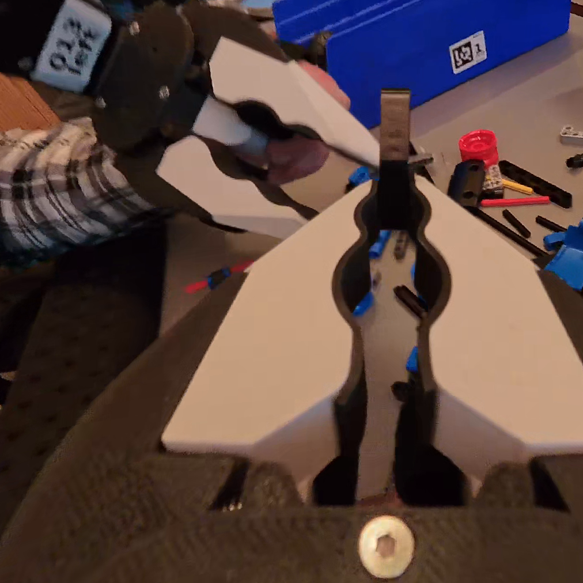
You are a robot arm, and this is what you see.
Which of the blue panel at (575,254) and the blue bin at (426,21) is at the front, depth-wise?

the blue panel

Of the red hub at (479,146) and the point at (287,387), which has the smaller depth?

the point at (287,387)

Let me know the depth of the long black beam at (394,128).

11.5 centimeters

